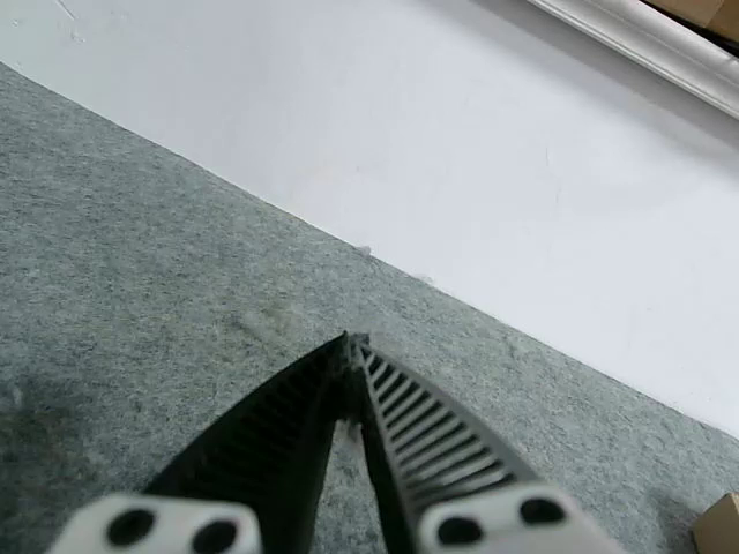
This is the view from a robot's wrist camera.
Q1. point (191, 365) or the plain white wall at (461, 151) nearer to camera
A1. point (191, 365)

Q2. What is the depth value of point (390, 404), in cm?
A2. about 10.7 cm

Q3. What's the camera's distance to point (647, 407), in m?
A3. about 0.482 m

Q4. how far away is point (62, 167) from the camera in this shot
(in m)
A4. about 0.374 m

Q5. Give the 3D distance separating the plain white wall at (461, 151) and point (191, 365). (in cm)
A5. about 27.3 cm

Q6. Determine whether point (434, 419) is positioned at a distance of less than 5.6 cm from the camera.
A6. no

